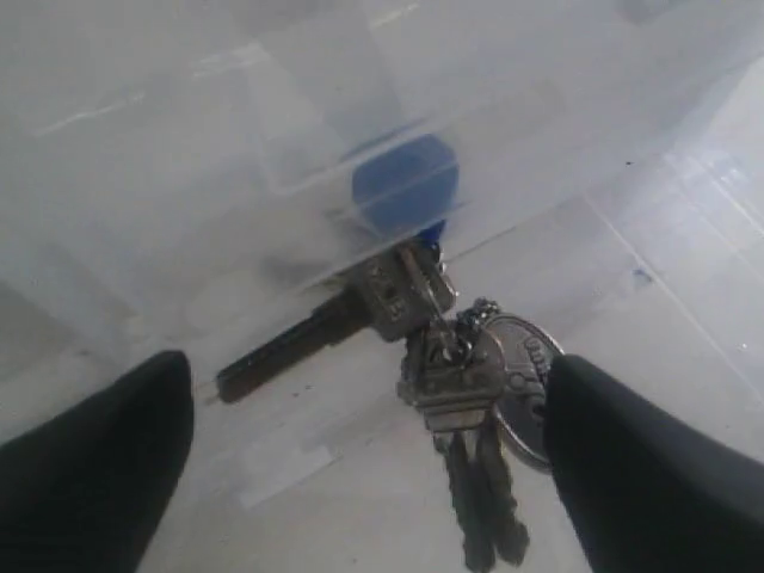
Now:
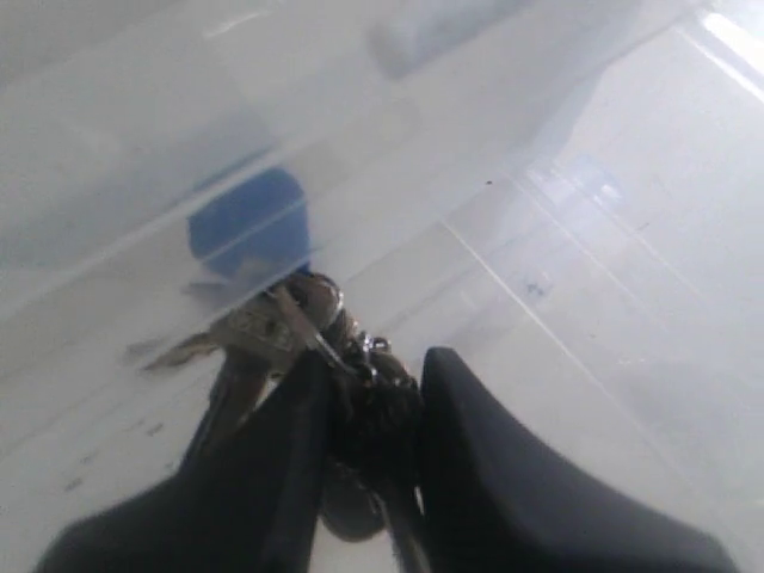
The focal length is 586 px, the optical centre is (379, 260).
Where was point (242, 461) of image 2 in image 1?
on the gripper
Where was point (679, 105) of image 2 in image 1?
out of view
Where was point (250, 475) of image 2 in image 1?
on the gripper
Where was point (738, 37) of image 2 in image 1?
out of view
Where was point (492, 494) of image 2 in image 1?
on the gripper
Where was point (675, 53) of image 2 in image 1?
out of view
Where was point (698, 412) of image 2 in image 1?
out of view
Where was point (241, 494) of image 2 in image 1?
on the gripper
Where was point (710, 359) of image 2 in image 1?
out of view
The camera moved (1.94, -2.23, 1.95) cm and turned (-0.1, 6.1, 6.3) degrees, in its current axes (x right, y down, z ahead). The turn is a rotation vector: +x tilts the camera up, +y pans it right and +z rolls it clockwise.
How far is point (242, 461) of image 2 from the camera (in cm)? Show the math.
Same point in image 1: it moves with the camera, so can't triangulate
Depth ~ 7.4 cm
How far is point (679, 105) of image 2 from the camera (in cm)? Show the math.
Same point in image 1: out of view, so can't triangulate
Depth ~ 28.2 cm
